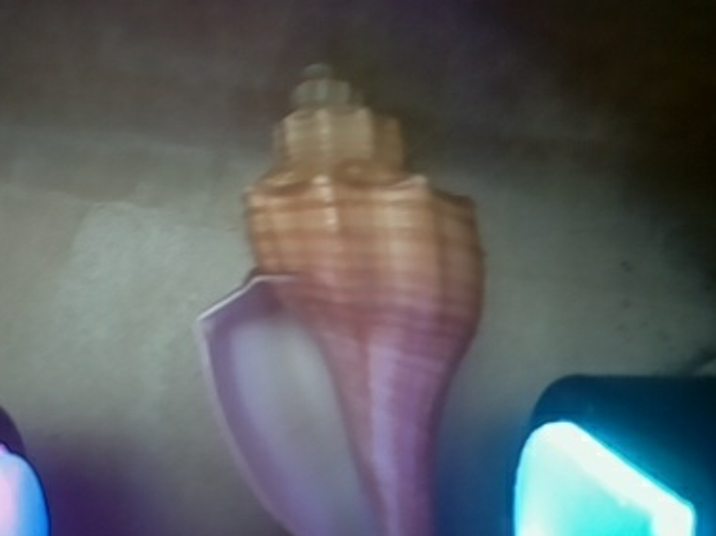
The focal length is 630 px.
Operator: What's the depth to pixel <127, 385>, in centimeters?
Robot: The depth is 8.7cm.
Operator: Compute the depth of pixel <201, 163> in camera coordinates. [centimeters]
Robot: Maybe 9.2cm.
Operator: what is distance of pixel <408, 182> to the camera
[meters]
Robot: About 0.069m.
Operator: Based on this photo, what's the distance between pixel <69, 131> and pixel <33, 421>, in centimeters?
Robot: Somewhere around 4.4cm.
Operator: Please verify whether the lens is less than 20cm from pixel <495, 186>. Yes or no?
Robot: yes
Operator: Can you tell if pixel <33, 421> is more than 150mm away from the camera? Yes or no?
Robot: no
